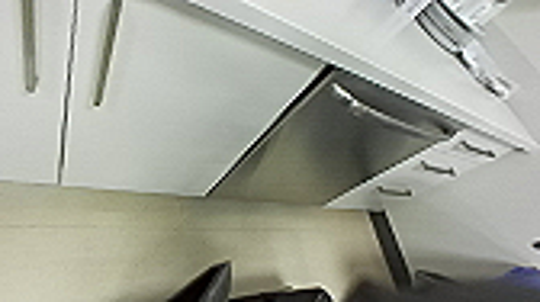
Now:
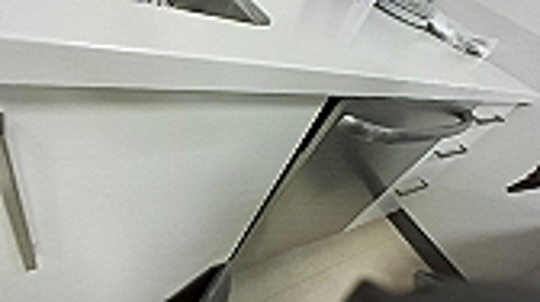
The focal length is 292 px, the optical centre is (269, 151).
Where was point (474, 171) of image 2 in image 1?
[456, 197]
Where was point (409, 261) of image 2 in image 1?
[372, 257]
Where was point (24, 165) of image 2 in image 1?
[118, 31]
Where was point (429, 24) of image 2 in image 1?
[460, 51]
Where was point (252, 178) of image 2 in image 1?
[255, 109]
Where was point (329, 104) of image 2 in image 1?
[326, 70]
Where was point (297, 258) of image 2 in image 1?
[276, 212]
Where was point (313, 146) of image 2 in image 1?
[306, 100]
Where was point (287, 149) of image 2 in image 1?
[287, 96]
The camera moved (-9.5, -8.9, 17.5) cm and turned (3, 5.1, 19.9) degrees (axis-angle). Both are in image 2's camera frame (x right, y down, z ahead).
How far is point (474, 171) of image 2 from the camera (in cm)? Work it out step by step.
Same point in image 1: (456, 197)
Lens distortion: small
Corrected for the turn = (456, 197) rotated by (-3, -5.1, -19.9) degrees = (429, 151)
Parallax in x = 429 - 474 = -45 px
Pixels from centre = 429 - 269 = 160 px
Depth = (focal length * move right - pixels from centre * move ahead) / parallax = (292 * (-9.5) - 160 * 17.5) / (-45) = (-2774 - 2800) / (-45) = -5574 / (-45) = 123.9 cm
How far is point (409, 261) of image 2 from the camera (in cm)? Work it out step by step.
Same point in image 1: (372, 257)
Lens distortion: small
Corrected for the turn = (372, 257) rotated by (-3, -5.1, -19.9) degrees = (377, 234)
Parallax in x = 377 - 409 = -32 px
Pixels from centre = 377 - 269 = 108 px
Depth = (focal length * move right - pixels from centre * move ahead) / parallax = (292 * (-9.5) - 108 * 17.5) / (-32) = (-2774 - 1890) / (-32) = -4664 / (-32) = 145.8 cm
